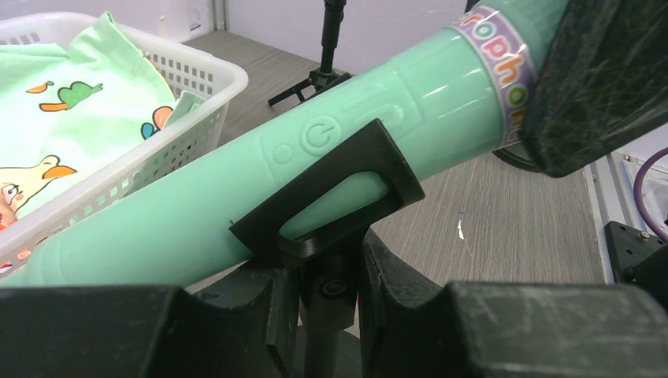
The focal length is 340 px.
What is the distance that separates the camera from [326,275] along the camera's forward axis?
0.10m

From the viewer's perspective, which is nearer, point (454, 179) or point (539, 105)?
point (539, 105)

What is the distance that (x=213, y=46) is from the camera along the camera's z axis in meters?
0.63

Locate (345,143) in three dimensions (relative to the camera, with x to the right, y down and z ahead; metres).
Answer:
(0.003, -0.010, 0.074)

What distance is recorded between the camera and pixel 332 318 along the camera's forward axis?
117mm

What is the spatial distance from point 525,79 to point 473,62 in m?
0.01

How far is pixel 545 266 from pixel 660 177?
0.33 meters

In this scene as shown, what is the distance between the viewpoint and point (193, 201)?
0.272 ft

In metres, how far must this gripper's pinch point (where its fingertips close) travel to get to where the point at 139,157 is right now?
0.16

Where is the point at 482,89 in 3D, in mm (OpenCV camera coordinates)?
(32, -22, 73)

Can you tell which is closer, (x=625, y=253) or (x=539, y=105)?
(x=539, y=105)

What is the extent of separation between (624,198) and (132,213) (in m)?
0.59

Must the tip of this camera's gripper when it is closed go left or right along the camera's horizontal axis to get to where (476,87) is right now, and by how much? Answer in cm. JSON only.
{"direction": "right", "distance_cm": 3.3}

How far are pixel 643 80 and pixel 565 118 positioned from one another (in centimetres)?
1.4

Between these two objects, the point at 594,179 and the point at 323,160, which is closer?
the point at 323,160

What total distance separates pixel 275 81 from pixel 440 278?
0.41 m

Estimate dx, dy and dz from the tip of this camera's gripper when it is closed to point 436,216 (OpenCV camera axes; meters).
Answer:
(0.118, 0.011, 0.234)

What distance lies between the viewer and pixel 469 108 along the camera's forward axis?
7.4cm

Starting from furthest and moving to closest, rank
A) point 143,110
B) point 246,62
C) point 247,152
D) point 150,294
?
point 246,62 → point 143,110 → point 247,152 → point 150,294

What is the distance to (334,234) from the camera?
0.09 metres

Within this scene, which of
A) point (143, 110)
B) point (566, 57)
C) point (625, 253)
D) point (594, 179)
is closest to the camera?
point (566, 57)

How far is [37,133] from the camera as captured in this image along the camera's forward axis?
0.31 metres

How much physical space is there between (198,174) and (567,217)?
1.521ft

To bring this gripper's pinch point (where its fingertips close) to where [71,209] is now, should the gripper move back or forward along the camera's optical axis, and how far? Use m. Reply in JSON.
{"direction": "forward", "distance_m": 0.047}

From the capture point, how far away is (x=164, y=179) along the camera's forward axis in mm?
91

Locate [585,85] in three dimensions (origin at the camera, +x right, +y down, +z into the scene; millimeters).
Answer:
(46, -19, 62)

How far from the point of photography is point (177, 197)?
8.4 cm
